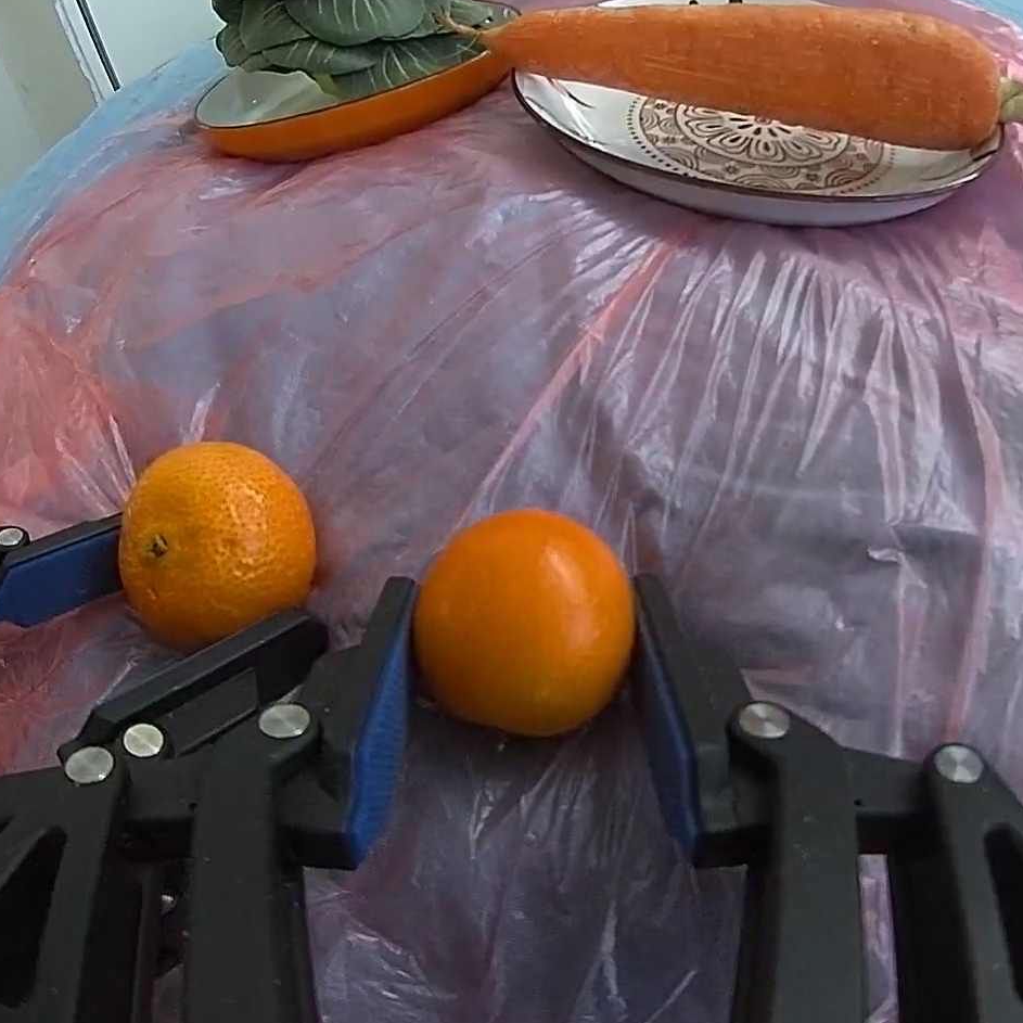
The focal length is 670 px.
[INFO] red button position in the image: no red button visible
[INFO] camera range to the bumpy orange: 11.4 centimeters
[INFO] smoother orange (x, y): (526,636)
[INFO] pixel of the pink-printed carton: not found
